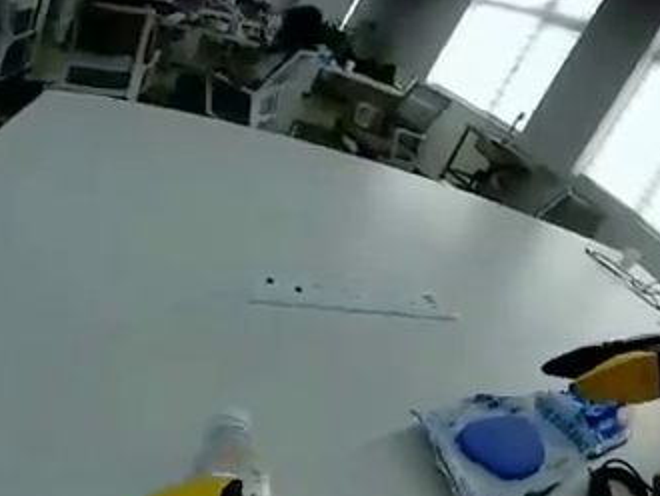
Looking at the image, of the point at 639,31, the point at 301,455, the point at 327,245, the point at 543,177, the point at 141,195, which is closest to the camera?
the point at 301,455

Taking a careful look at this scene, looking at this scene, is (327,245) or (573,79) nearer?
(327,245)

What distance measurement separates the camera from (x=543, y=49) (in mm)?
3057

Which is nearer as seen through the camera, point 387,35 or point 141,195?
point 141,195

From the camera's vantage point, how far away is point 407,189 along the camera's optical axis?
3.280 ft

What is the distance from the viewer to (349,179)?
88.8 cm

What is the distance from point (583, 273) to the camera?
3.404ft

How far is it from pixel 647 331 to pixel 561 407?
2.354ft

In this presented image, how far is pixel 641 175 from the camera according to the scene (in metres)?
2.136

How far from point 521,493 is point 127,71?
7.778 feet

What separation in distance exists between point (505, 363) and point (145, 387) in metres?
0.430

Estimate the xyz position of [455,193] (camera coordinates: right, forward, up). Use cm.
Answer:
(35.0, 115.5, 16.1)

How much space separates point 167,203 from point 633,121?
2909 mm

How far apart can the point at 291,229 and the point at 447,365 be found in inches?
11.32

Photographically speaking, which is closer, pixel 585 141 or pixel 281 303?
pixel 281 303

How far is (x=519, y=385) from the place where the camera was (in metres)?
0.468

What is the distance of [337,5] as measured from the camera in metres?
5.316

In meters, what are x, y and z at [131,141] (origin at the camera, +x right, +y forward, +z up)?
(-0.356, 0.662, 0.188)

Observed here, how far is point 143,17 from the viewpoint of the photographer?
1703 millimetres

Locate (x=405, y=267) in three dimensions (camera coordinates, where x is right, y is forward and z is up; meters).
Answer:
(0.114, 0.633, -0.029)

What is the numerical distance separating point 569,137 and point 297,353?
9.766 feet

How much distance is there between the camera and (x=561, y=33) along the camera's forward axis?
2894 millimetres

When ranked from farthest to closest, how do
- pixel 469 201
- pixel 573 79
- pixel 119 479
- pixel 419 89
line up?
pixel 419 89 > pixel 573 79 > pixel 469 201 > pixel 119 479
